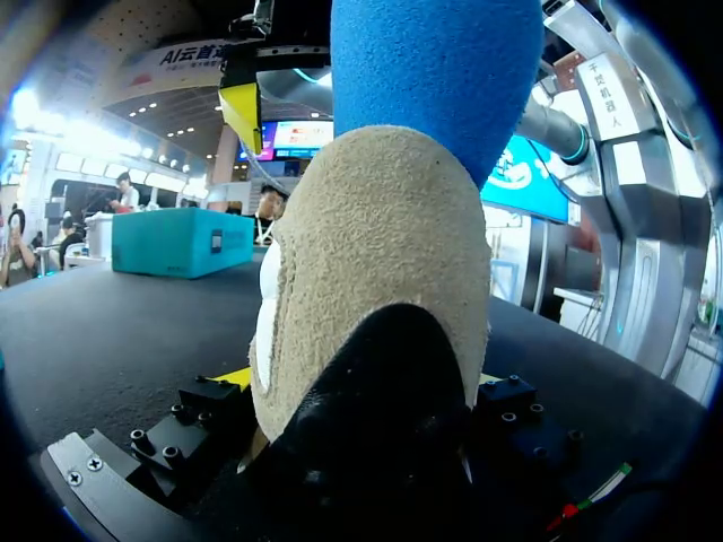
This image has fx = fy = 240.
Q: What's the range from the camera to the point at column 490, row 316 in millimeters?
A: 325
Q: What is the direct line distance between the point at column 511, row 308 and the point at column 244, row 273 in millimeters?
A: 552
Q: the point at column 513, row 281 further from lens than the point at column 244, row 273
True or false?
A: True.
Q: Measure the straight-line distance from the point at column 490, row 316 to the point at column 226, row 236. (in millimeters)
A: 587
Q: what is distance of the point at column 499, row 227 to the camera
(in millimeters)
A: 3273
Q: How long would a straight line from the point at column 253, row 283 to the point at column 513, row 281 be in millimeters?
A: 2422
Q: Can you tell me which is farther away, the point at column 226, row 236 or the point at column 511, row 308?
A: point at column 226, row 236
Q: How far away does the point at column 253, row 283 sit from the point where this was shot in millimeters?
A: 414
